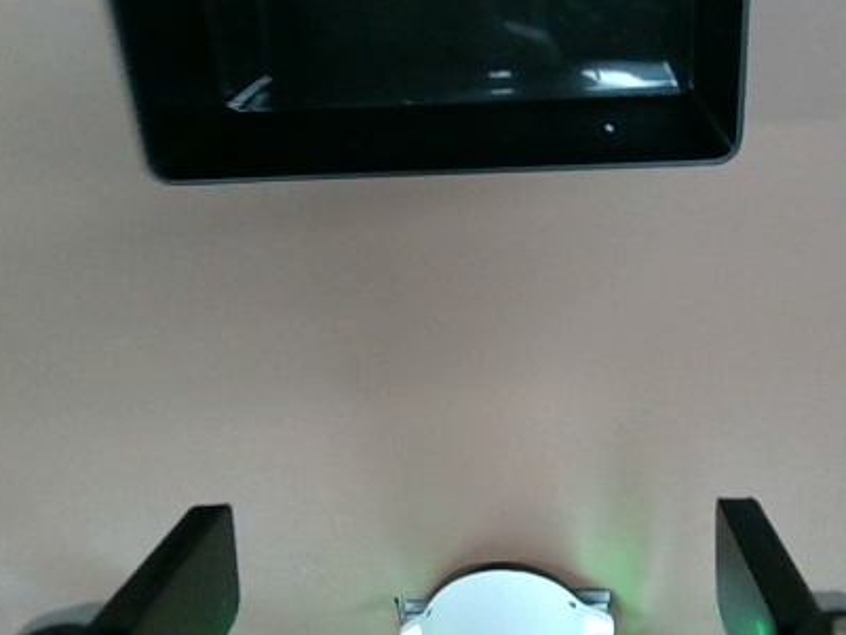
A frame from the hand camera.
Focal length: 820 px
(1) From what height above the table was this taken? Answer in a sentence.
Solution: The lens's height over the table is 501 mm.
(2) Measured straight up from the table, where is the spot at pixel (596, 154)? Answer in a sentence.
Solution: Measured up from the table, the spot at pixel (596, 154) is at 81 mm.
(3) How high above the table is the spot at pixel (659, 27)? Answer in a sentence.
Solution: Relative to the table, the height of the spot at pixel (659, 27) is 0 mm.
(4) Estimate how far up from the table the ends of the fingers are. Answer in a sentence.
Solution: To bring its tips level with the table, the hand must descend 379 mm.
